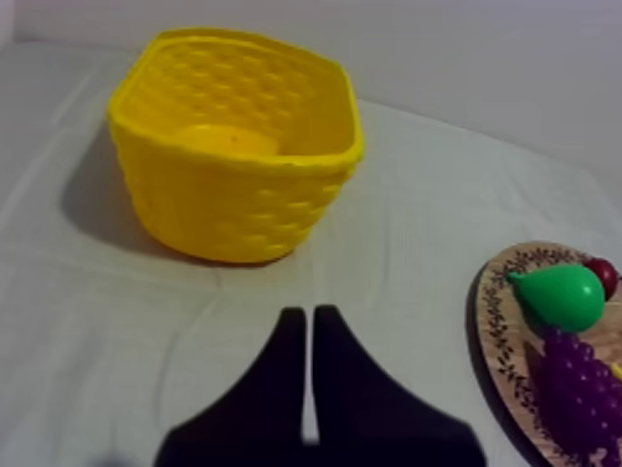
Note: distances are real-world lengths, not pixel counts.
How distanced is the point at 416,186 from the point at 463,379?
26.9 centimetres

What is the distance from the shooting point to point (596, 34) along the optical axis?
62.1 cm

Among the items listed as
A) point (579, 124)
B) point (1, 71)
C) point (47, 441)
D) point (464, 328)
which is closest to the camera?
point (47, 441)

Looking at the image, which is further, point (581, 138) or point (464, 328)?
point (581, 138)

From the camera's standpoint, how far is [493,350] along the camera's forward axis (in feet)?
1.228

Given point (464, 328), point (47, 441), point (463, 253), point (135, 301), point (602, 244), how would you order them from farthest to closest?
point (602, 244) → point (463, 253) → point (464, 328) → point (135, 301) → point (47, 441)

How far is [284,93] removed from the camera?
19.82 inches

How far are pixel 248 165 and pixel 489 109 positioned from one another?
21.30 inches

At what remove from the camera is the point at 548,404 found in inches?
13.16

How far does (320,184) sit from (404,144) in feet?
1.090

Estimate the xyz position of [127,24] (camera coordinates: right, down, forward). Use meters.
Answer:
(-0.266, -0.305, 0.614)

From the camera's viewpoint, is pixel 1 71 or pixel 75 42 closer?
pixel 1 71

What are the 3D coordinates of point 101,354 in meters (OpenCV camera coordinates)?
(-0.141, 0.082, 0.295)

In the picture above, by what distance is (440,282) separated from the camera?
44.3 centimetres

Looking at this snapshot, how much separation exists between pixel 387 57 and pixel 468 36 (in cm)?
12.7

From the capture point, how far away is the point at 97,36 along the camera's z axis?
0.622 metres

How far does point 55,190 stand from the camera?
15.78 inches

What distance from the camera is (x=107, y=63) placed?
0.602 meters

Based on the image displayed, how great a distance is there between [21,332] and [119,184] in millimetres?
184

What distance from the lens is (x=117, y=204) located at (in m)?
0.408

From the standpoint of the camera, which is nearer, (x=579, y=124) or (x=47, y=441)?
(x=47, y=441)

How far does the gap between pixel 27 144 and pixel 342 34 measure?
17.28 inches

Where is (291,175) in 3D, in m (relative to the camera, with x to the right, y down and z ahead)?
(-0.013, -0.038, 0.318)
